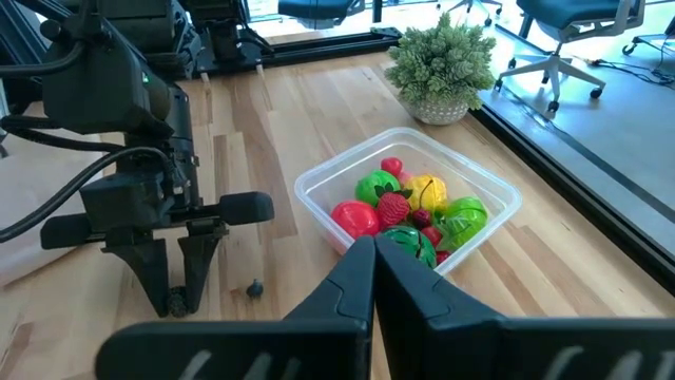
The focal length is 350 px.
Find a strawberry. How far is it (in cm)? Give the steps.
Pixel: (392, 210)
Edges: (376, 206), (408, 205)
Size in the image = sqrt((408 - 376)^2 + (206 - 205)^2) = 32 px
Real size: about 3.2 cm
Depth = focal length * real size / size in the image = 350 * 3.2 / 32 = 35.0 cm
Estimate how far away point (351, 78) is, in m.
0.664
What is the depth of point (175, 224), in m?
0.297
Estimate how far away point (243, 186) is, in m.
0.444
